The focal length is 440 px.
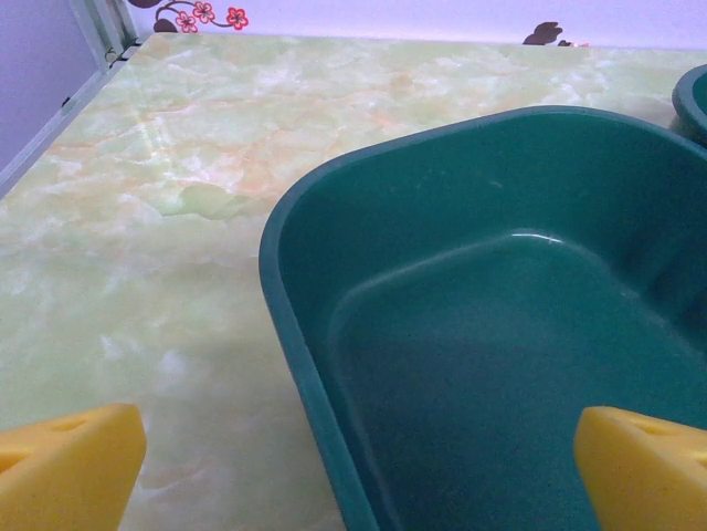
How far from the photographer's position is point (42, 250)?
0.21 m

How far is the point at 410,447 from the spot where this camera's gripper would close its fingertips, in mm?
66

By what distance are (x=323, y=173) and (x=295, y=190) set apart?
12 mm

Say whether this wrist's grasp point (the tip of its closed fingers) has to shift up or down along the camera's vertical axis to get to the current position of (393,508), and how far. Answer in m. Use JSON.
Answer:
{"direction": "down", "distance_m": 0.047}

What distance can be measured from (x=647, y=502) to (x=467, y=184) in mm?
130

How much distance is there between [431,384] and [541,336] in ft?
0.17

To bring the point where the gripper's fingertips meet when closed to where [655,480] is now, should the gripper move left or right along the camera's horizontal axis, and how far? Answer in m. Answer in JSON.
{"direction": "right", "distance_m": 0.048}

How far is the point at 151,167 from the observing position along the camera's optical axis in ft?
0.84

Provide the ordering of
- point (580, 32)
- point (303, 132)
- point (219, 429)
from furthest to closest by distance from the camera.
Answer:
point (580, 32)
point (303, 132)
point (219, 429)

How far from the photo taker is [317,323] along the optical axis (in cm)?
16.7

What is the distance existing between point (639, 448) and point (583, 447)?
18mm

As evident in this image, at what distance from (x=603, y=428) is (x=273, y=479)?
0.11 meters

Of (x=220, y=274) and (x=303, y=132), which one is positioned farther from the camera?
(x=303, y=132)

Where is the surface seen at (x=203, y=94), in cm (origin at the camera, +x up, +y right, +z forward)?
(12.3, -10.8, 31.1)

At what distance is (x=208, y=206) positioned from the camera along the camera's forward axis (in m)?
0.23

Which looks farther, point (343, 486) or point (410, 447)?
point (410, 447)

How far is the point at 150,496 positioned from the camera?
0.470ft

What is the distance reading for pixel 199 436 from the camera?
15.6 centimetres

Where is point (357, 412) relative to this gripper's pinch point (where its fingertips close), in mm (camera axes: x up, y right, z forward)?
(-23, 0, 60)

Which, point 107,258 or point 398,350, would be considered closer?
point 398,350

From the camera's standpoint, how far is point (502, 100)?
304 millimetres

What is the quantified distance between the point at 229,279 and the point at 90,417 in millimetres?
123

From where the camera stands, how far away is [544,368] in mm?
168

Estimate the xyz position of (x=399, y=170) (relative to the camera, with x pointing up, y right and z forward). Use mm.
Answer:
(35, 17, 160)

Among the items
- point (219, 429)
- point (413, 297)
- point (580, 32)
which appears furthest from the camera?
point (580, 32)

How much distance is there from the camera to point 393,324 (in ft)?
0.59

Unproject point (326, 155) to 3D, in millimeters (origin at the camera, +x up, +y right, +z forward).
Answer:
(66, -16, 263)
